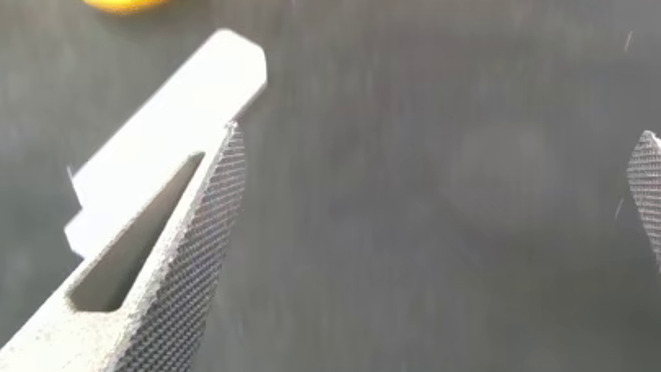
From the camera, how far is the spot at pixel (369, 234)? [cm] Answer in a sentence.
The spot at pixel (369, 234) appears at a camera distance of 29 cm.
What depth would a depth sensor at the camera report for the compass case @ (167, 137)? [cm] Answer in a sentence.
The picture puts the compass case @ (167, 137) at a depth of 32 cm.
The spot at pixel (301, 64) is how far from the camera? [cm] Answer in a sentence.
Along the camera's viewing axis, the spot at pixel (301, 64) is 34 cm out.
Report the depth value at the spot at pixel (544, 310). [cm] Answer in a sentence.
From the viewpoint of this photo, the spot at pixel (544, 310) is 26 cm away.
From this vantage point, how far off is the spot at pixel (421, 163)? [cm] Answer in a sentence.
Along the camera's viewing axis, the spot at pixel (421, 163) is 31 cm out.
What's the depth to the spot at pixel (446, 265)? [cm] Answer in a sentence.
The spot at pixel (446, 265) is at a depth of 28 cm.
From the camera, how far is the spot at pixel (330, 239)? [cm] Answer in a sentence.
From the lens, the spot at pixel (330, 239) is about 29 cm away.
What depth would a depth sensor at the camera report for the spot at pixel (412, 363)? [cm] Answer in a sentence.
The spot at pixel (412, 363) sits 26 cm from the camera.
